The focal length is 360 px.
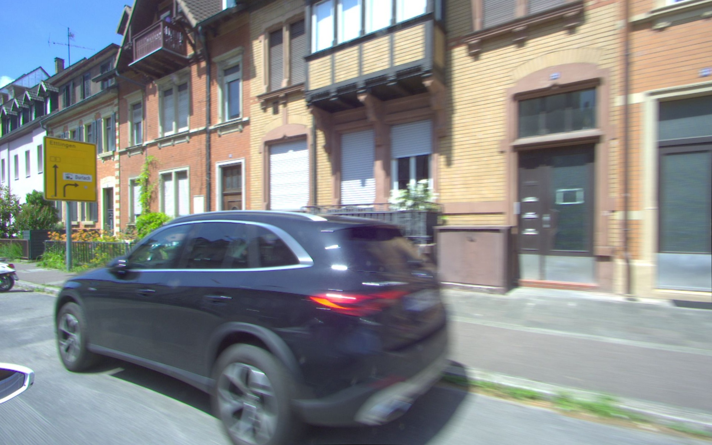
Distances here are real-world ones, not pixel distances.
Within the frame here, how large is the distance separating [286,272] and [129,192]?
17.3 meters

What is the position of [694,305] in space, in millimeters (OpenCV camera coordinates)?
(5378, 1160, 5801)

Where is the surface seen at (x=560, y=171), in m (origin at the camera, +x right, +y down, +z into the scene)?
(4.02, -1.09, 7.16)

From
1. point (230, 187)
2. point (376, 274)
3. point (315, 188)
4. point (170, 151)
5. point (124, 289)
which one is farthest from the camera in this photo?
point (170, 151)

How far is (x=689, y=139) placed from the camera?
19.8ft

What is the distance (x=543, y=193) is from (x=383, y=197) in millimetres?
3572

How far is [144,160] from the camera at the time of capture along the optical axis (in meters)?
15.9

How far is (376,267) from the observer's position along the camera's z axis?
2.56 metres

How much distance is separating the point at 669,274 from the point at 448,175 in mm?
4284

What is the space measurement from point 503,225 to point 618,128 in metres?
2.55

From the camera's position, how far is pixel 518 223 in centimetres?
755

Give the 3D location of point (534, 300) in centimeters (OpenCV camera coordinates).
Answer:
(319, 122, 650)

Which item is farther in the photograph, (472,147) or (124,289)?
(472,147)

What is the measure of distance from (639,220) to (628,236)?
0.32 meters

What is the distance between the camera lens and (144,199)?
50.1 ft

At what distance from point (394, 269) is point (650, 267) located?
596 centimetres

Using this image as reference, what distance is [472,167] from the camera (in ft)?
26.0

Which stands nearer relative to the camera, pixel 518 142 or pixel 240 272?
pixel 240 272

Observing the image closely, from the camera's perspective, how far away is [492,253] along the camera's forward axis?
6894mm

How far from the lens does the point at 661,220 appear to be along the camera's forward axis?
625cm

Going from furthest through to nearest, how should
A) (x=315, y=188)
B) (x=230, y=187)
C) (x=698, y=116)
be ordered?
1. (x=230, y=187)
2. (x=315, y=188)
3. (x=698, y=116)

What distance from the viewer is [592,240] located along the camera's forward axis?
6.87 metres

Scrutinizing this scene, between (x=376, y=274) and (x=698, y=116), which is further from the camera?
(x=698, y=116)
